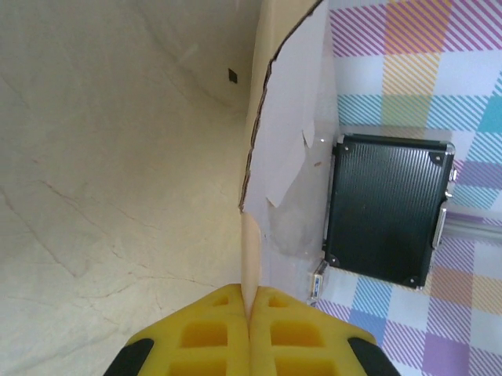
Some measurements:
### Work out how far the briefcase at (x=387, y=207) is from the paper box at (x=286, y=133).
Approx. 31.8 cm.

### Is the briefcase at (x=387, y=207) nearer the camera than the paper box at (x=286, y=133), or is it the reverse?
The paper box.

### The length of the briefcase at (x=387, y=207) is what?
Approx. 29.5 cm.

